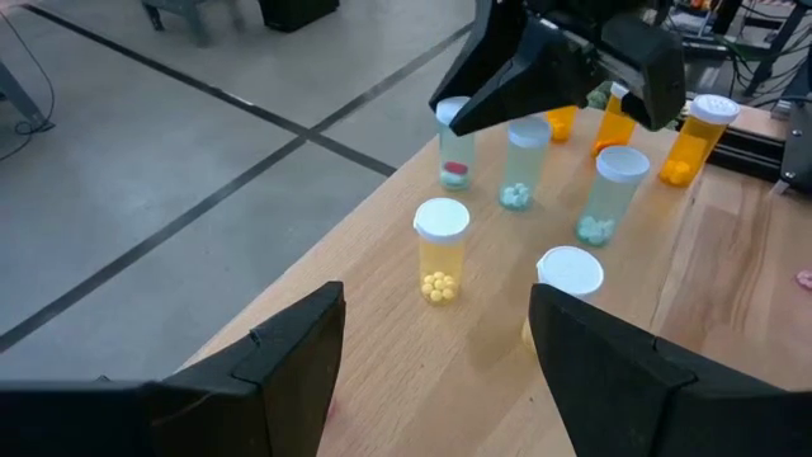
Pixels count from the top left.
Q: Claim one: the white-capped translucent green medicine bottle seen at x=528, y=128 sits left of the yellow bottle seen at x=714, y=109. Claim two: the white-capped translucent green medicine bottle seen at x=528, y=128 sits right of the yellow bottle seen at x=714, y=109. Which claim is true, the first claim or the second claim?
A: The first claim
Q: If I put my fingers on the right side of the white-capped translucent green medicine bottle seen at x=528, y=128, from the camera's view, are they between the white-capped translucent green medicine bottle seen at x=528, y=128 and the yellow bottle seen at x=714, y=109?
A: Yes
